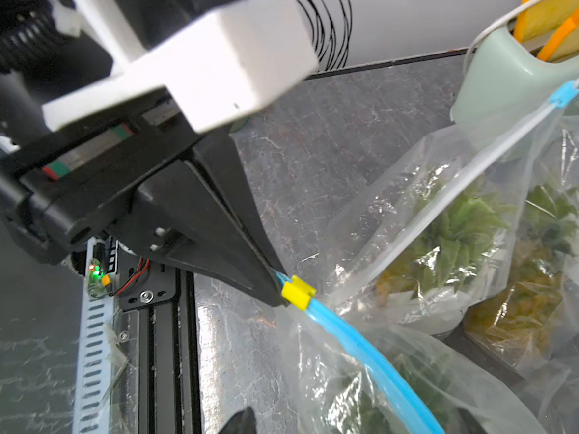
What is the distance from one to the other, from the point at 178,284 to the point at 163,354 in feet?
0.269

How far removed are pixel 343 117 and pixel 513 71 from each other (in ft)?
0.887

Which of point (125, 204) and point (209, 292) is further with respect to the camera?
point (209, 292)

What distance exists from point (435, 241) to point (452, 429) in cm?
18.0

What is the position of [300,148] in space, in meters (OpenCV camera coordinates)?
(0.023, -0.104, 0.553)

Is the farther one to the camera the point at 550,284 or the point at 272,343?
the point at 272,343

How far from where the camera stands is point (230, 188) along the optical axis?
0.505 ft

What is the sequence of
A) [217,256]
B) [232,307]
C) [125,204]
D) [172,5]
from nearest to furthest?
[172,5] < [125,204] < [217,256] < [232,307]

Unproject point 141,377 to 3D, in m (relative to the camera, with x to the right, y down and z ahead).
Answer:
(-0.169, 0.178, 0.419)

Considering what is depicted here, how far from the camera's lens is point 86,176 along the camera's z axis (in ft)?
0.415

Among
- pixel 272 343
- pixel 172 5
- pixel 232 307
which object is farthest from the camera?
pixel 232 307

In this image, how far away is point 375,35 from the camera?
2.124ft

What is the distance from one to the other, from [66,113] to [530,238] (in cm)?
38.2

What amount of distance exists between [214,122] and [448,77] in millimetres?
632

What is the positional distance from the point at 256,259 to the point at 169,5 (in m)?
0.100

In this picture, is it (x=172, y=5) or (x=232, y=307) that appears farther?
(x=232, y=307)

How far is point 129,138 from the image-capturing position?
13.7cm

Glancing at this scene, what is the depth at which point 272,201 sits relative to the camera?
513 millimetres

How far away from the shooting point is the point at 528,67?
14.19 inches

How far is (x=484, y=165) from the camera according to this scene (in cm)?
18.8

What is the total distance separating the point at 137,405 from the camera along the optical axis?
0.404 meters

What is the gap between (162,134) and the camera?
0.143 meters

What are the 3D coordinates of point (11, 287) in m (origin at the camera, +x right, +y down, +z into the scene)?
(-0.351, 0.088, 0.498)
